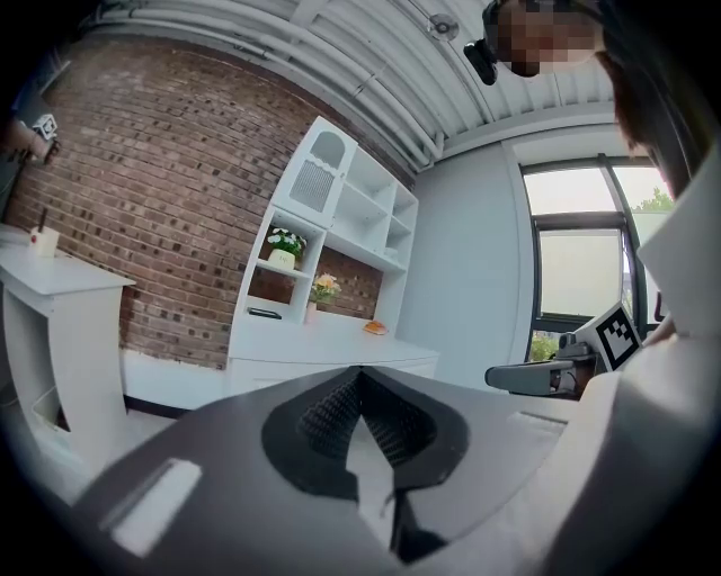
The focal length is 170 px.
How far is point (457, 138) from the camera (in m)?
1.397
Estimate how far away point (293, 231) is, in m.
0.868
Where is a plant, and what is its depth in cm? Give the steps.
Location: (284, 241)
Endpoints: (272, 235), (302, 249)
Span in pixels = √((302 - 272)² + (249 - 235)²) = 33 px
Real span ≈ 15.3 cm
Distance = focal length × real span / span in pixels = 170 × 15.3 / 33 = 78.8 cm
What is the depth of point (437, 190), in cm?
160.3
